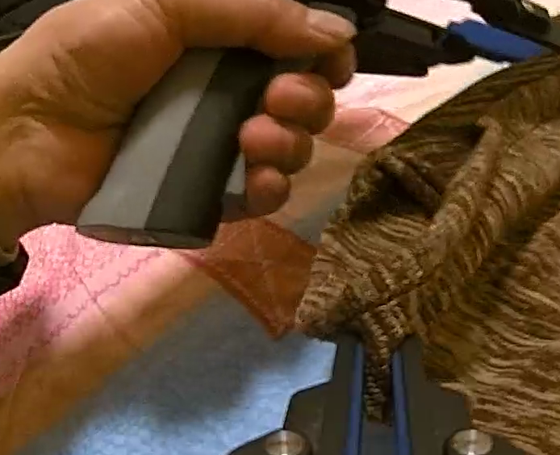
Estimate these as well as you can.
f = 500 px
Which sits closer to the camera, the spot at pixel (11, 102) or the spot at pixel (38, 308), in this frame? the spot at pixel (11, 102)
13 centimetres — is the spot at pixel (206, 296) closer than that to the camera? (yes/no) no
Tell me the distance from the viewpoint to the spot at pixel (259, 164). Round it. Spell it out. fifteen centimetres
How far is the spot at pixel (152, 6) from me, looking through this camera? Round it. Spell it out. thirteen centimetres
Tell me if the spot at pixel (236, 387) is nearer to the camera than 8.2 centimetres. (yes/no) no
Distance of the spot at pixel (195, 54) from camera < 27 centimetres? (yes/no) yes
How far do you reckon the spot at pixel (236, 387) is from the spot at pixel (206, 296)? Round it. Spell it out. six centimetres
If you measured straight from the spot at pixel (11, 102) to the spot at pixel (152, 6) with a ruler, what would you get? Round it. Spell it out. five centimetres
